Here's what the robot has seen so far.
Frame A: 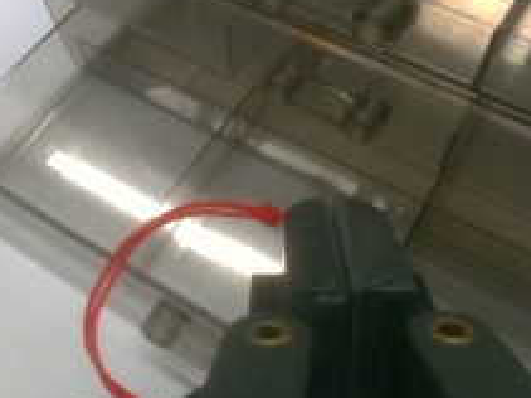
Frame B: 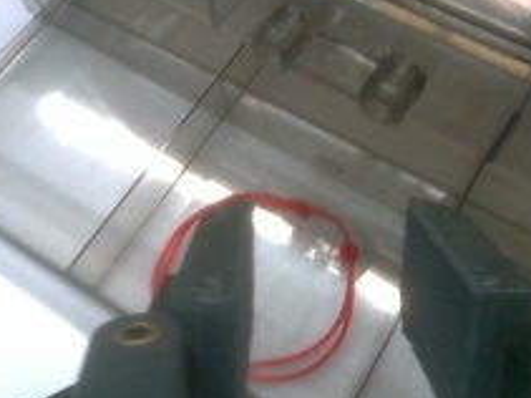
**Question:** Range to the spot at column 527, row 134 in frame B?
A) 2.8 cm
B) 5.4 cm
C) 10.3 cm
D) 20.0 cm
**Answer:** C)

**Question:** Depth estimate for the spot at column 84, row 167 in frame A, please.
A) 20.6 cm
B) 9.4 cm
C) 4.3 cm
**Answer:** A)

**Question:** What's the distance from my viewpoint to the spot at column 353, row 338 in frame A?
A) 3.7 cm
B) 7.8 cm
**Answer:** B)

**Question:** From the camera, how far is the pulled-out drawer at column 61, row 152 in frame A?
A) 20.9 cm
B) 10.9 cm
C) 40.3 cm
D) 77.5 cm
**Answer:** A)

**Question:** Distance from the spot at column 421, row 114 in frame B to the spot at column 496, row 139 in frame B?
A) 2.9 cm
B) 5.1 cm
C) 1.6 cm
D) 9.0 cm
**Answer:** C)

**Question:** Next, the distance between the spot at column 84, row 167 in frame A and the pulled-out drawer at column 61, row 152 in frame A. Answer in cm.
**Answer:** 1.2 cm

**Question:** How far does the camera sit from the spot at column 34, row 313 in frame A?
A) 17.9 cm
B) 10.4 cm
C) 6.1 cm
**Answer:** A)

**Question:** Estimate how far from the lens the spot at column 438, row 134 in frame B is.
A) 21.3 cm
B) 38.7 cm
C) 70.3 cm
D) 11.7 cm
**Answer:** D)

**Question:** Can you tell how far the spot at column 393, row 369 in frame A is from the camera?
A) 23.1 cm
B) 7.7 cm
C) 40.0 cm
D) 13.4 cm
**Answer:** B)

